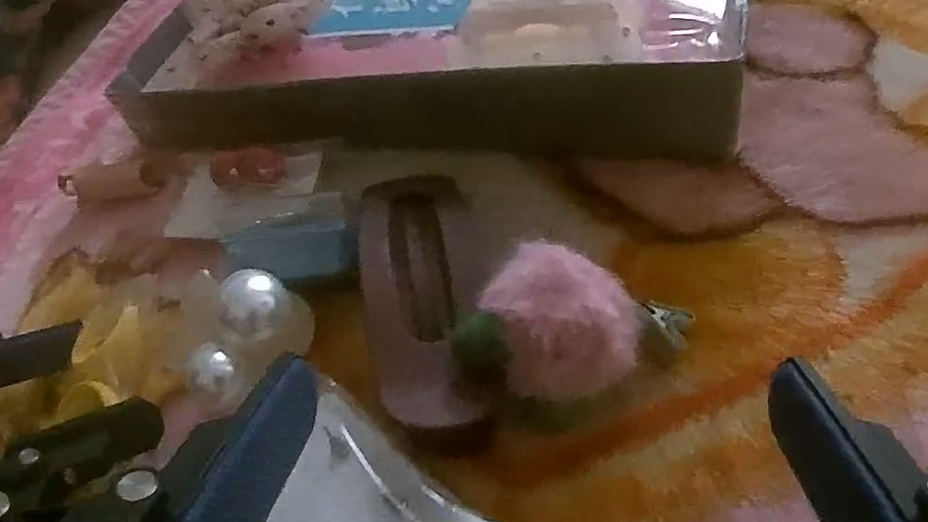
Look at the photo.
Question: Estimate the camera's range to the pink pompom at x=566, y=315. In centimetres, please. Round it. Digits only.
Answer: 13

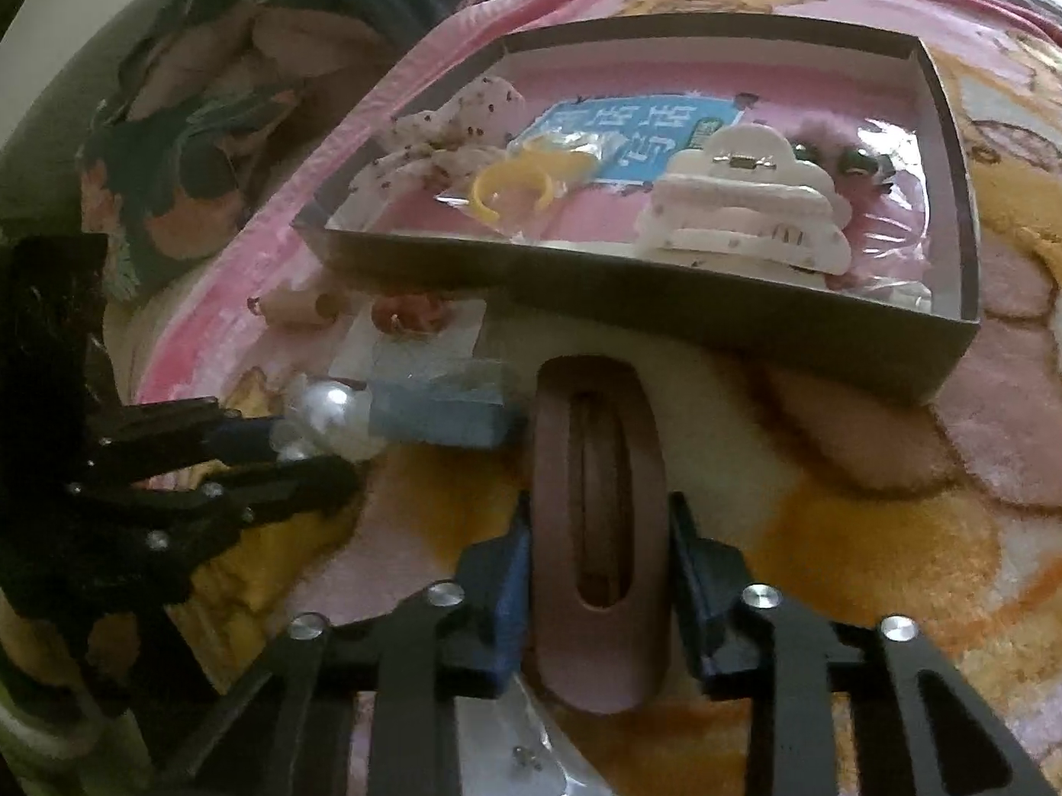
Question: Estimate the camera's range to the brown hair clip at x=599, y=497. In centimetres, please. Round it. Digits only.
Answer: 11

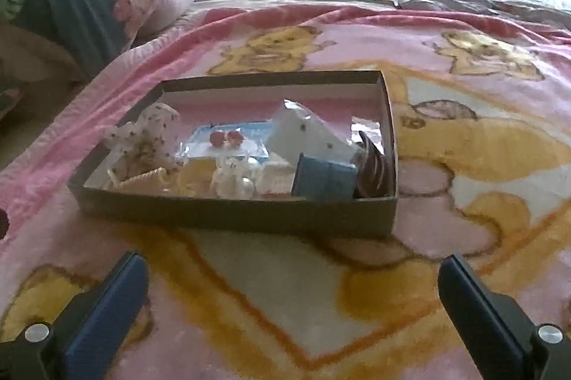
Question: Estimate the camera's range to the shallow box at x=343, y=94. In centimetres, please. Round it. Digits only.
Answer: 44

